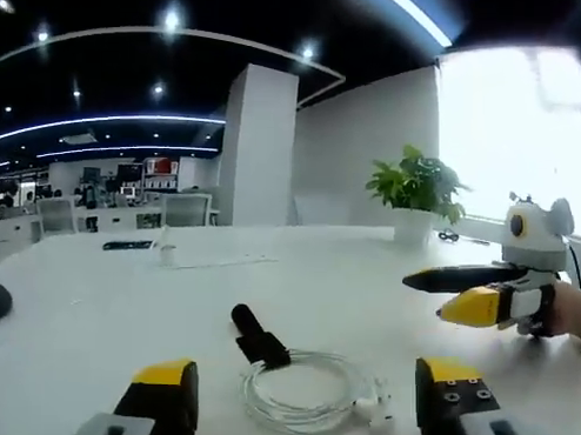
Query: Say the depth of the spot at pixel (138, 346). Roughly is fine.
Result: 16 centimetres.
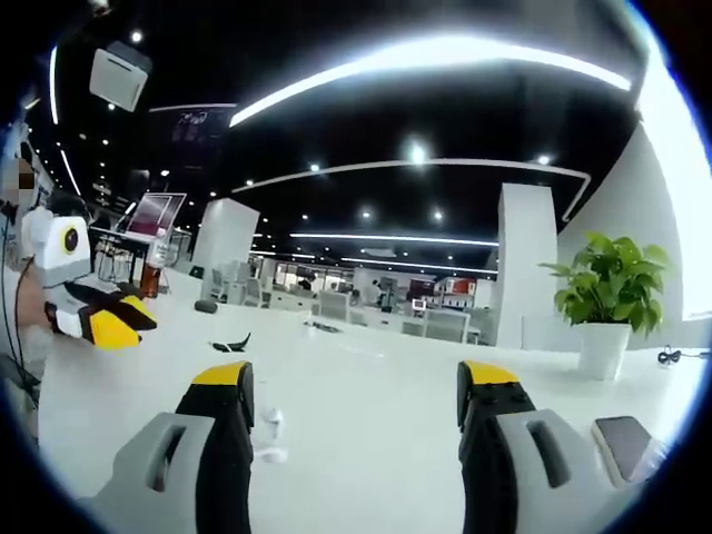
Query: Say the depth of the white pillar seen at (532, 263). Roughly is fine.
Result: 200 centimetres.
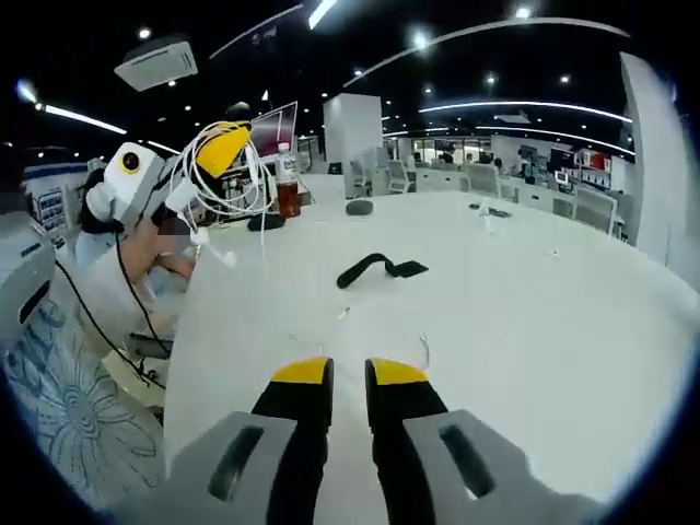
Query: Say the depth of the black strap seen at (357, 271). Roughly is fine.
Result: 28 centimetres.
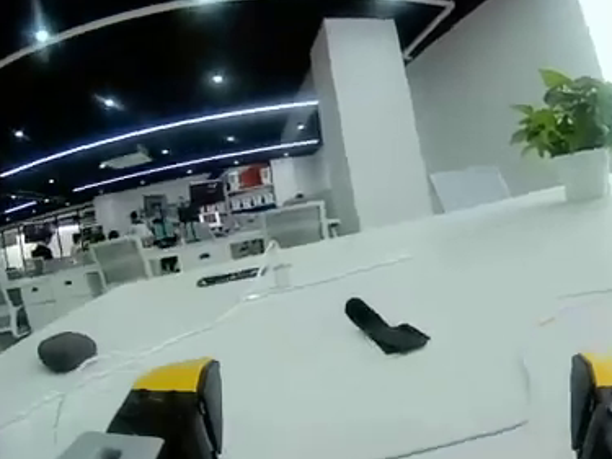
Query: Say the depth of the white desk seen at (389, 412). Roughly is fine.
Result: 16 centimetres.
